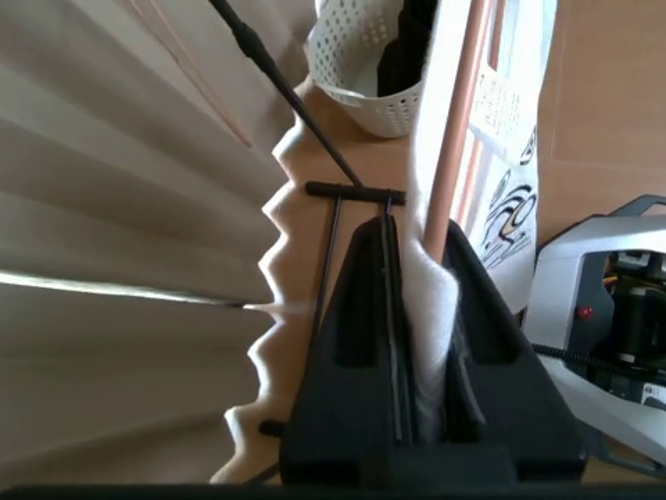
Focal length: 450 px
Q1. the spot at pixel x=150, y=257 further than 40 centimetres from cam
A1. yes

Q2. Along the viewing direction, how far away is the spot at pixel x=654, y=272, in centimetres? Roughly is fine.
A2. approx. 102 centimetres

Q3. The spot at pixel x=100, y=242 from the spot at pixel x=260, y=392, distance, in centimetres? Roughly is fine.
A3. approx. 76 centimetres

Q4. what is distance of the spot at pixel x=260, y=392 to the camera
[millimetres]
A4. approx. 1439 millimetres

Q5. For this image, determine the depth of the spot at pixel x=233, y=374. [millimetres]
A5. approx. 1358 millimetres

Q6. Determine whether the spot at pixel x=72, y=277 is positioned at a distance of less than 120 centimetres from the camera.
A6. yes

